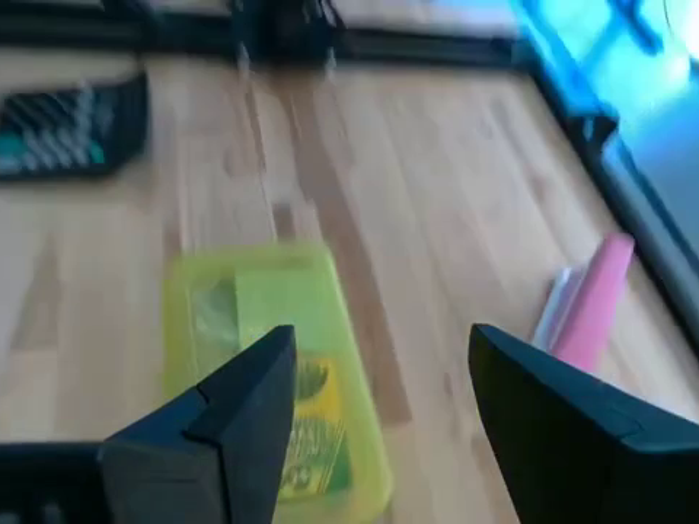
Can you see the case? Yes
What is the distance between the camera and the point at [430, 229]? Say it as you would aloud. Fifty centimetres
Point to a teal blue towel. No teal blue towel in view
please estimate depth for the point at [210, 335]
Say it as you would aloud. Thirty-eight centimetres
